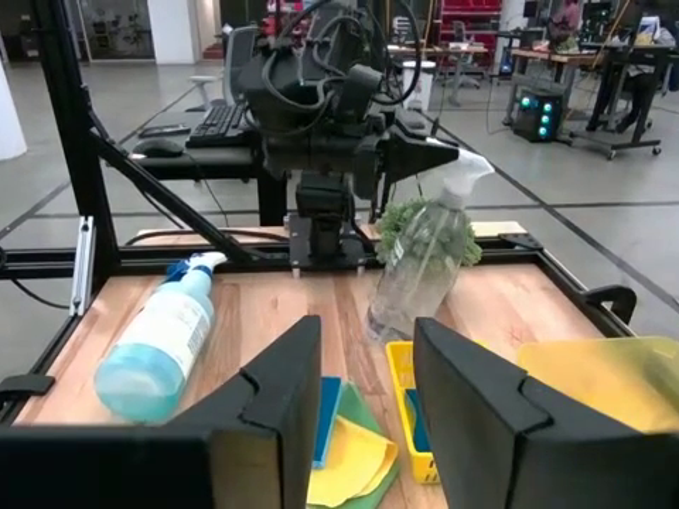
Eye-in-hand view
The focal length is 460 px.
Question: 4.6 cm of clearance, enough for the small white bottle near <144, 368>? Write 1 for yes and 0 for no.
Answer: 0

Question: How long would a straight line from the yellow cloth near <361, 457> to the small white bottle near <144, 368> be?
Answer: 22.9 cm

